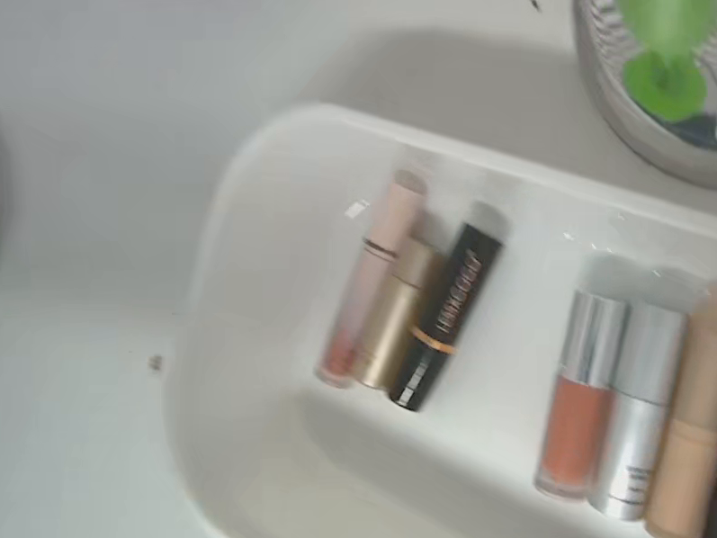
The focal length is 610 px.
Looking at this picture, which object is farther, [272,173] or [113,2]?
[113,2]

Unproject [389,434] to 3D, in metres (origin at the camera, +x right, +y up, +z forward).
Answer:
(0.017, -0.074, 0.288)

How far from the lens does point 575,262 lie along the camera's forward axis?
24.2 cm

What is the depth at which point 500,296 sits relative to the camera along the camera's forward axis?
0.855ft

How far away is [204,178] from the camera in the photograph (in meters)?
0.374

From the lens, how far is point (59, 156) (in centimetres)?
45.1

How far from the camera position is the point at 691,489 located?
19.5cm

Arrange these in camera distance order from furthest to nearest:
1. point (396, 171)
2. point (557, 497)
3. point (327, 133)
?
point (396, 171)
point (327, 133)
point (557, 497)

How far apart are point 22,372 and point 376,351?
285 millimetres

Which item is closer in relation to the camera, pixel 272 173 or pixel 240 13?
pixel 272 173

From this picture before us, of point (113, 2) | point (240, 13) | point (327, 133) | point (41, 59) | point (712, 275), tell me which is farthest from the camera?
point (41, 59)

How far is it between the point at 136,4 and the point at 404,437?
30.5 cm

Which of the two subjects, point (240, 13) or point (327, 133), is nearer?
point (327, 133)

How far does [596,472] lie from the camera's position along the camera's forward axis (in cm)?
21.6

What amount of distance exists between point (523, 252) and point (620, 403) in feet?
0.247

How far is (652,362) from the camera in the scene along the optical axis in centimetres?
20.6

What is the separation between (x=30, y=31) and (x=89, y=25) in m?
0.061

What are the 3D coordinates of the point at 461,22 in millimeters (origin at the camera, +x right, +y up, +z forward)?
(52, 109, 286)

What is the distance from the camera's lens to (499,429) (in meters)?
0.256

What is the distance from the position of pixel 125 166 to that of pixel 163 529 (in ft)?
0.661

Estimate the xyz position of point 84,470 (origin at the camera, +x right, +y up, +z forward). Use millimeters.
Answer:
(-158, -115, 412)

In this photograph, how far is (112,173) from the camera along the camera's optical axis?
42.1 centimetres

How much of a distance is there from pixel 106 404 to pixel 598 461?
30.3 cm
